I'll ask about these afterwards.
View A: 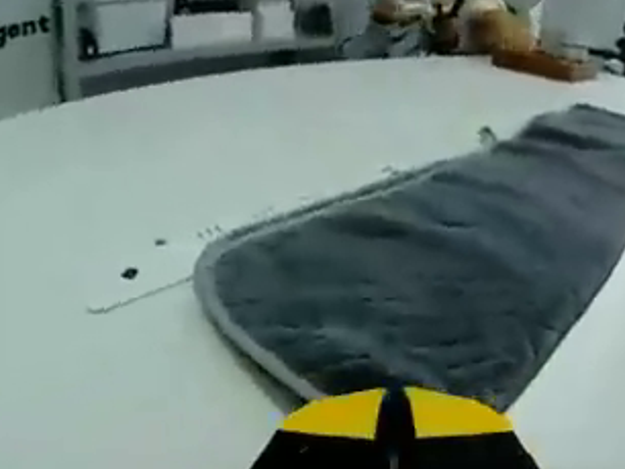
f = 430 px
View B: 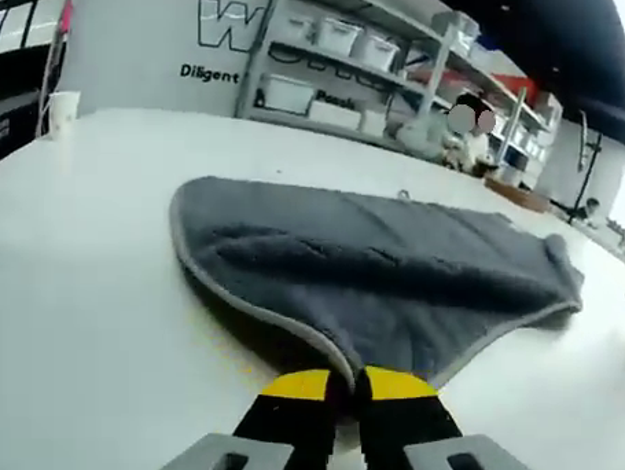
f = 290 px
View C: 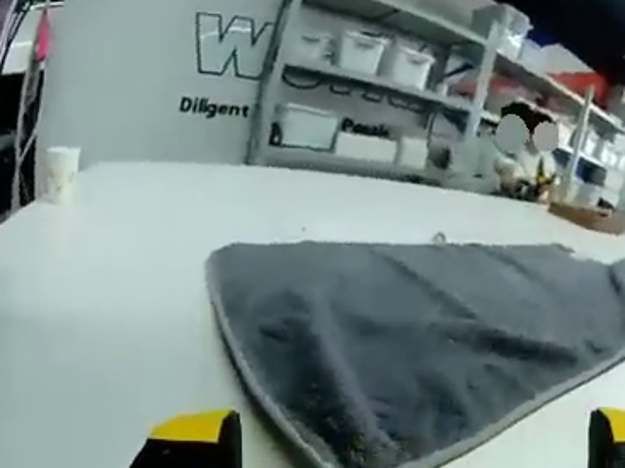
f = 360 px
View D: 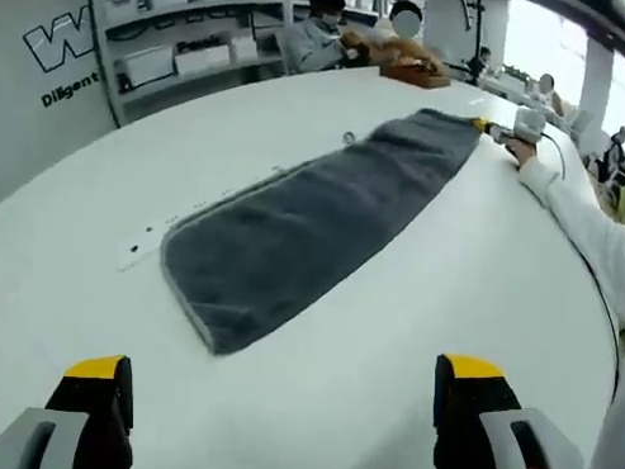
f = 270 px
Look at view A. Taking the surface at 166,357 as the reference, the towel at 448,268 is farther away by 3.9cm.
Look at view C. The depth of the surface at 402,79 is 222.5cm.
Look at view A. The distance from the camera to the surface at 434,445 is 8.5cm.
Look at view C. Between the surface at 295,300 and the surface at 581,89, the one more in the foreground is the surface at 295,300.
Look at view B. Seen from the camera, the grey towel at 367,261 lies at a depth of 21.4cm.
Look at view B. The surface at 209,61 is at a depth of 210.1cm.
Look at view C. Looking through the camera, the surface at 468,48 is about 255.9cm away.
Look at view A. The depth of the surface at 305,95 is 64.7cm.
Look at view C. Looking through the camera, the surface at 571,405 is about 19.6cm away.
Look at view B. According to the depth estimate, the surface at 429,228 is 37.3cm from the camera.
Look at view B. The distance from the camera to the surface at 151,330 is 13.2cm.
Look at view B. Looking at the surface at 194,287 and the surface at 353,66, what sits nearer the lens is the surface at 194,287.
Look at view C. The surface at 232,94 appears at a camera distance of 254.3cm.
